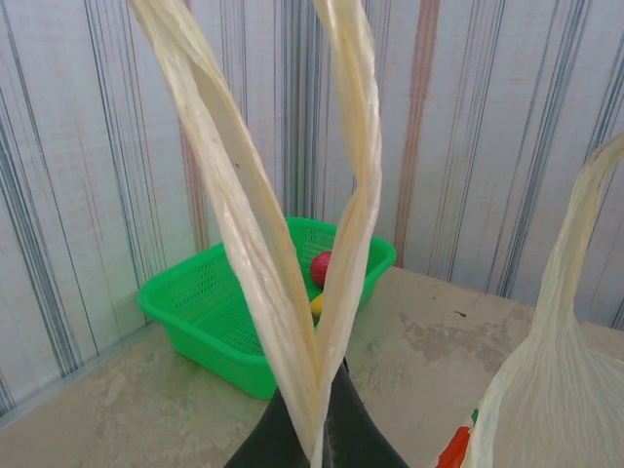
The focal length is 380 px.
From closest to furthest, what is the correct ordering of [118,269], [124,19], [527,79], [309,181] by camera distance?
[124,19], [118,269], [527,79], [309,181]

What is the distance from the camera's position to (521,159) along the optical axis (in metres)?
0.664

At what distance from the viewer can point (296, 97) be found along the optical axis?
82.5 cm

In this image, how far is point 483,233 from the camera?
29.02 inches

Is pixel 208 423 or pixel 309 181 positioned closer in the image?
pixel 208 423

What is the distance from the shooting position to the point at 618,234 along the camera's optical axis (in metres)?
0.624

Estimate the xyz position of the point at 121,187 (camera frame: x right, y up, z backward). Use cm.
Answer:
(-26.8, 6.3, -54.1)

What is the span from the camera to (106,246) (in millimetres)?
541

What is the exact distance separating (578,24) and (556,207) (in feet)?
0.937

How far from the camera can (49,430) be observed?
0.426m

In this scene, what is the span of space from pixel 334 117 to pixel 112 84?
1.490ft

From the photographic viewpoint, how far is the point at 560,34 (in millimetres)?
583

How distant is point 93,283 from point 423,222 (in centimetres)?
61.1

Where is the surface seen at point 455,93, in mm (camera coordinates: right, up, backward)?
(267, 251, -684)

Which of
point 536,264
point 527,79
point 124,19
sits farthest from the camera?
point 536,264

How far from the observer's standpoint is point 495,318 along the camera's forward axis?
636 mm

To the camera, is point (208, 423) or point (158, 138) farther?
point (158, 138)

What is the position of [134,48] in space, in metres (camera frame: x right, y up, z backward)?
(-0.236, 0.248, -0.509)

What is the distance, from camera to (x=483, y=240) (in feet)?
2.432

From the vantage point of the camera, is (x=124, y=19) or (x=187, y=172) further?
(x=187, y=172)

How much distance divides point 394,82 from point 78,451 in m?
0.746

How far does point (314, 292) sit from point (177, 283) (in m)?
0.239

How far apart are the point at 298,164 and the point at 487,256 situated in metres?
0.449
